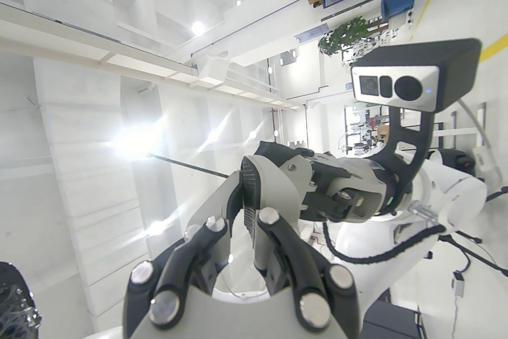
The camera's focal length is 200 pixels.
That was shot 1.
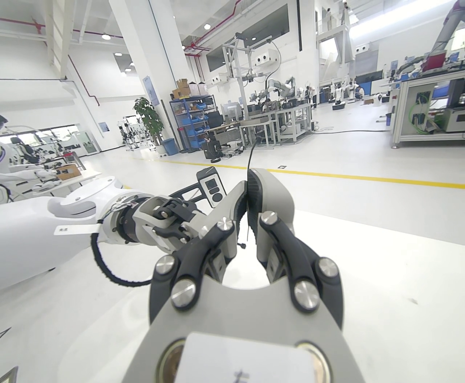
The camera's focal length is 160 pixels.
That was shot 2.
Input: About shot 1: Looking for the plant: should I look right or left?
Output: right
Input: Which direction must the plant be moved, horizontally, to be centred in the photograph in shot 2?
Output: right
